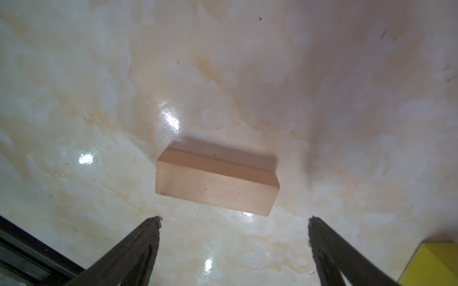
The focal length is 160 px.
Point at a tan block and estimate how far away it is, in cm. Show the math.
Pixel: (218, 183)
Edges: (156, 169), (276, 195)
Size in pixels = √((276 − 156)² + (195 − 169)²) = 123 px
Real size ≈ 7.3 cm
Depth = focal length × real size ÷ size in pixels = 160 × 7.3 ÷ 123 = 9.5 cm
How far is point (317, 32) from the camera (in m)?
0.078
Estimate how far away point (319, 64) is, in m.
0.083
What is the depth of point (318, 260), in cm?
8.5
